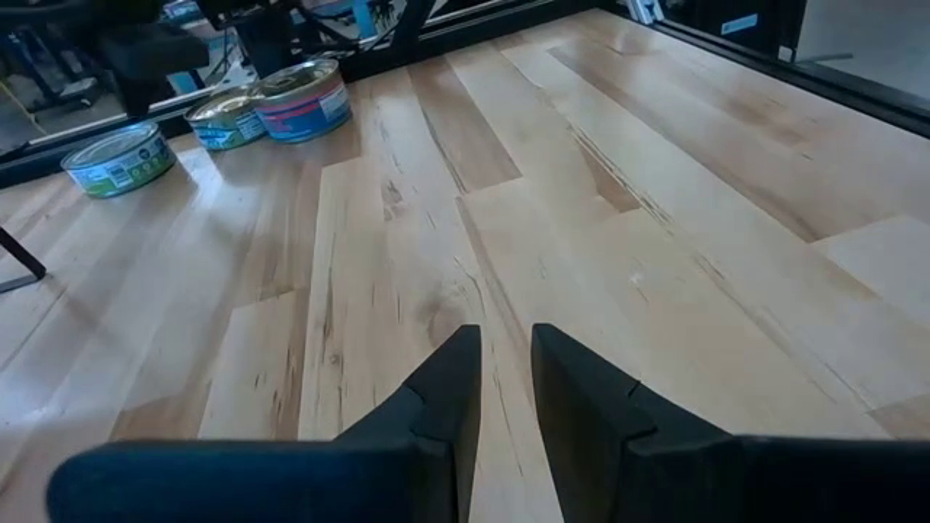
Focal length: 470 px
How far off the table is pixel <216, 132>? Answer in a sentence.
Its height is 1.7 centimetres.
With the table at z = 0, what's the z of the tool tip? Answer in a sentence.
The drop is 6.1 centimetres.
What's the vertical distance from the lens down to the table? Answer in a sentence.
It's 14.6 centimetres up.
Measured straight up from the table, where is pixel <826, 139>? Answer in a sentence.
Its height is 0.0 centimetres.
